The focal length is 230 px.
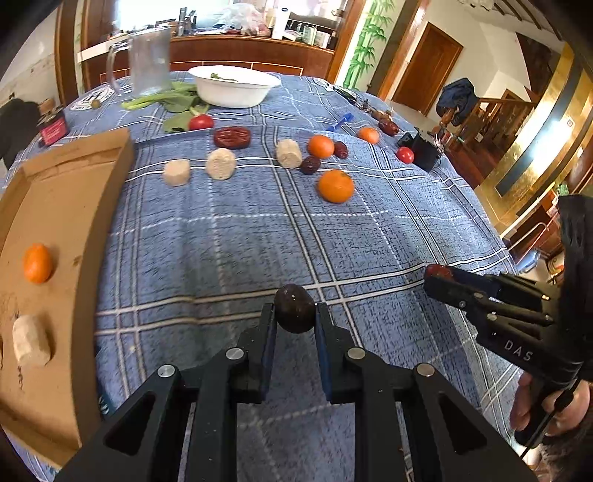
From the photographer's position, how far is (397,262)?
8.01 inches

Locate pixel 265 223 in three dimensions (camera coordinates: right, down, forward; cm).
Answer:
(-2.6, -2.2, 19.1)

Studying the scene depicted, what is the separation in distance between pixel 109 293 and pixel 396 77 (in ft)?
3.765

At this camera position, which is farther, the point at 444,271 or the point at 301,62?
the point at 301,62

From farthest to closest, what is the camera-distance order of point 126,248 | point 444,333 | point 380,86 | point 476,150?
1. point 476,150
2. point 380,86
3. point 444,333
4. point 126,248

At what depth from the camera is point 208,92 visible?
0.847 ft

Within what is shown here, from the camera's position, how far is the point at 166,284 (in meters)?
0.141

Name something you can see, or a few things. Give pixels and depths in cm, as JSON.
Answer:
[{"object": "blue plaid cloth", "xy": [222, 241], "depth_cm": 17.1}, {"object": "dark date", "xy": [295, 308], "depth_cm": 10.9}]

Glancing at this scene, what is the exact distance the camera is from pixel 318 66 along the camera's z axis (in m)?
0.704

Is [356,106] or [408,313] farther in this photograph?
[356,106]

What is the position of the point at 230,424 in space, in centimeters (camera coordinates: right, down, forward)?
(-1.8, 4.7, 4.6)

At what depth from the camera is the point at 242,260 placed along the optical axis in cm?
16.7

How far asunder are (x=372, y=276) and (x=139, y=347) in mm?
188

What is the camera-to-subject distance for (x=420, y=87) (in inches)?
124.85

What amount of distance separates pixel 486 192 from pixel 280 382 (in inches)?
95.56

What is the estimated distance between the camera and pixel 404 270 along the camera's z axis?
0.199 m

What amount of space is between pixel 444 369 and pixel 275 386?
0.478ft

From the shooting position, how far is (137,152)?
204 mm
